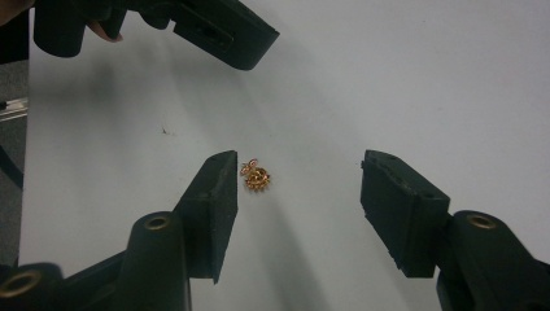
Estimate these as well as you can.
The ornament: how wide in centimeters? Reply in plain English.

From the image, the width of the ornament is estimated at 1.4 cm.

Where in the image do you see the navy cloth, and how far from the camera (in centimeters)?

I can't spot any navy cloth.

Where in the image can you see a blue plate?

I don't see any blue plate in this image.

